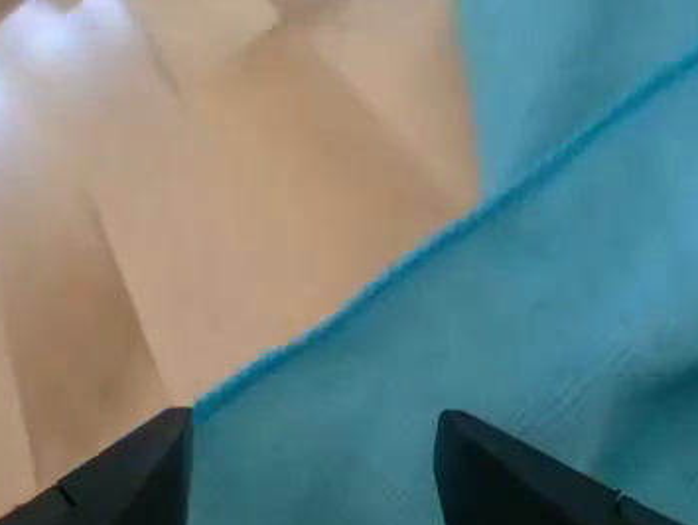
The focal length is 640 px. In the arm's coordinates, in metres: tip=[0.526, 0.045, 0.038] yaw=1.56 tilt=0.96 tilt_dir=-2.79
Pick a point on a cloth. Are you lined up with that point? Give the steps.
Cloth: at (643, 312)
Where the gripper would land, going straight down: (387, 494)
Error right in the picture ≈ 0.058 m
Error up in the picture ≈ 0.030 m
Picture right, in the arm's axes = (cos(yaw), sin(yaw)) = (cos(1.56), sin(1.56)) = (0.011, 1.000)
Picture up, in the arm's axes = (-sin(yaw), cos(yaw)) = (-1.000, 0.011)
Move = error right * picture right + error up * picture up = 0.058 * (0.011, 1.000) + 0.030 * (-1.000, 0.011) = (-0.029, 0.058) m
Target = tip + move = (0.526, 0.045) + (-0.029, 0.058) = (0.497, 0.103) m
Length of the move = sqrt((-0.029)^2 + 0.058^2) = 0.065 m
Lined up (within 0.02 m)? 0.065 >= 0.02, so no
